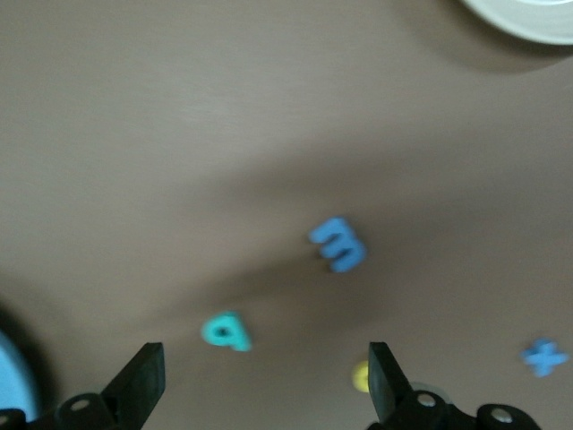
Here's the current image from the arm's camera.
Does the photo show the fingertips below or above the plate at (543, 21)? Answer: below
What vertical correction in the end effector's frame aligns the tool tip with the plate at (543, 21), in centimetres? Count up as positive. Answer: 18.0
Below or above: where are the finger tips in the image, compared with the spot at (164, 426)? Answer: above
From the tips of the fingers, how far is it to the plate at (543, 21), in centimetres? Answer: 25.5
